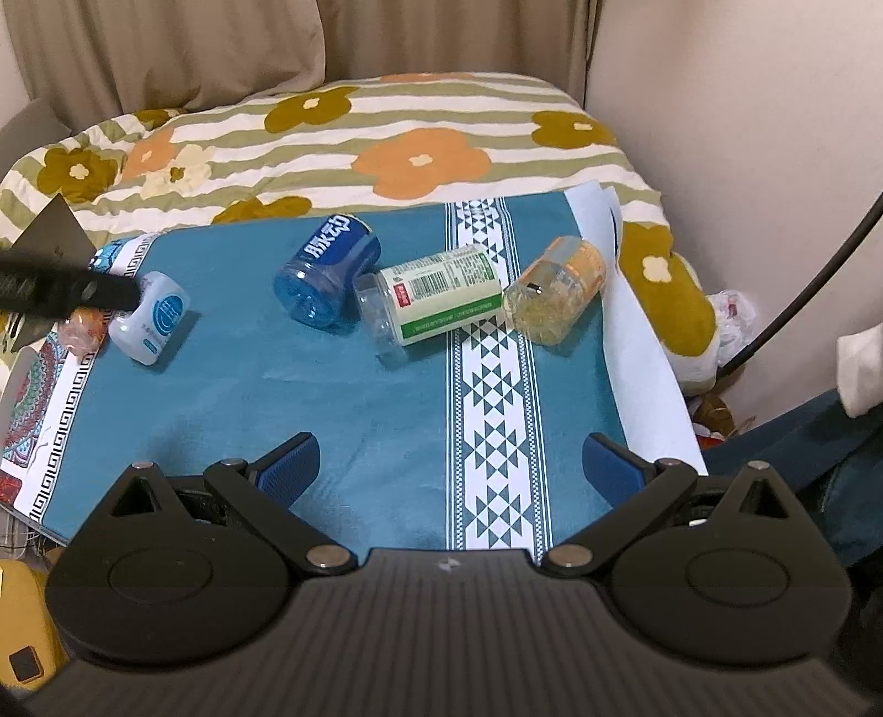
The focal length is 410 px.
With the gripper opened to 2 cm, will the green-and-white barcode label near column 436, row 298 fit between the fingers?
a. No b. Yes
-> a. No
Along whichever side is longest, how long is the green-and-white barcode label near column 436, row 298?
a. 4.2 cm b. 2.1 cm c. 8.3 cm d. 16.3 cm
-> c. 8.3 cm
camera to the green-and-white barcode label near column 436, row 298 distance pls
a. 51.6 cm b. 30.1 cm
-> b. 30.1 cm
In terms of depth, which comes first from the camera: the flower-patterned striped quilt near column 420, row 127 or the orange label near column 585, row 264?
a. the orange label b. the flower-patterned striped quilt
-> a. the orange label
